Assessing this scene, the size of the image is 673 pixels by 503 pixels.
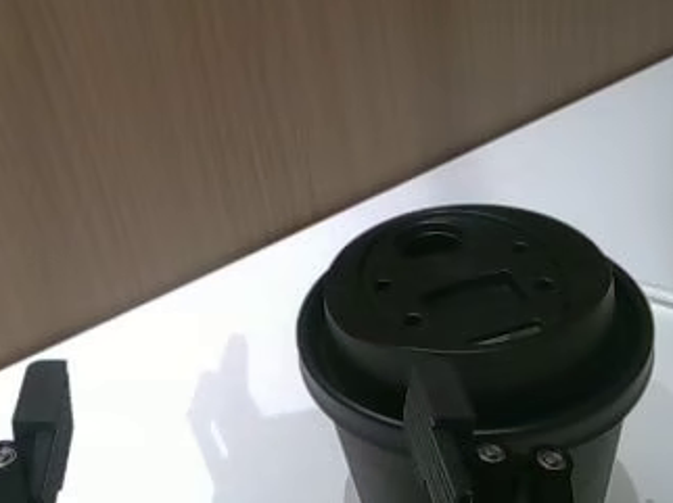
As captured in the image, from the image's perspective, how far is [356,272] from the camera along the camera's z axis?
211 millimetres

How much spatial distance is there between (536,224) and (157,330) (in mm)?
207

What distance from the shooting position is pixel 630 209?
0.416m

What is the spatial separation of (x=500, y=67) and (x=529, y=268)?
29.9cm

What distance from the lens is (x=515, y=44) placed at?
1.573 feet

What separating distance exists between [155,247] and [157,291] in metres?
0.024

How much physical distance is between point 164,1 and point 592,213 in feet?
0.743

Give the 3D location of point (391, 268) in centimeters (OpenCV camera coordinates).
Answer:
(1.3, 0.4, 21.0)

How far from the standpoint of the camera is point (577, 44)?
0.514 metres

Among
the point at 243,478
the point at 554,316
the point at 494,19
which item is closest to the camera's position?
the point at 554,316

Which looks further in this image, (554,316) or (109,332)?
(109,332)

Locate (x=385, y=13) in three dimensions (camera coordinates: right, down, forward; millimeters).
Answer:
(24, -120, 414)

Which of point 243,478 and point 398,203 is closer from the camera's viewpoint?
point 243,478

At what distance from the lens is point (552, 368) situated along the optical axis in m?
0.190

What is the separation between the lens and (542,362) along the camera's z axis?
0.189 meters

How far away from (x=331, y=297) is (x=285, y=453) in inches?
4.82

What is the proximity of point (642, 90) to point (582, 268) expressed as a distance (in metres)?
0.364

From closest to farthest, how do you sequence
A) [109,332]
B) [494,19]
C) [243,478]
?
[243,478]
[109,332]
[494,19]

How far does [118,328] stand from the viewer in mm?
378

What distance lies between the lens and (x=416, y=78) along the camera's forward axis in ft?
1.454

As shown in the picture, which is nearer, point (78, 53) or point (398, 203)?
point (78, 53)

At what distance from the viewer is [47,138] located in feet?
1.083

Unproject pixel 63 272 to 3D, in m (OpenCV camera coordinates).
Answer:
(-0.122, 0.010, 0.358)
